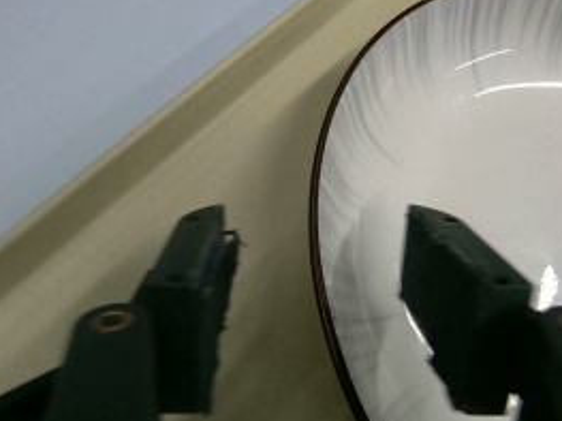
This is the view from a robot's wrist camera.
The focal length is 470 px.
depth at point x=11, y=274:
119 millimetres
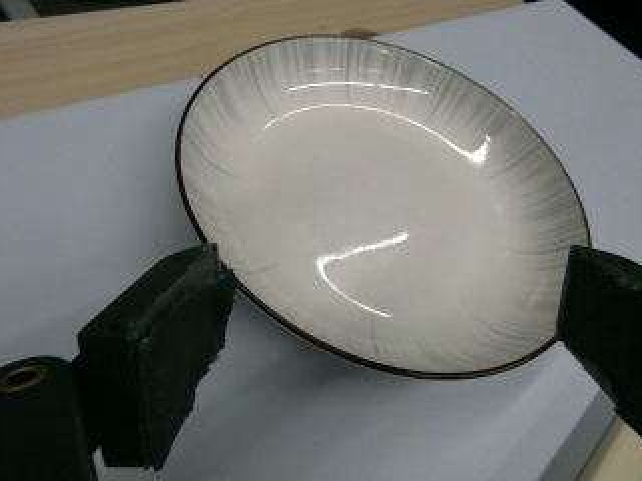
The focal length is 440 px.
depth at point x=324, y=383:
165 millimetres
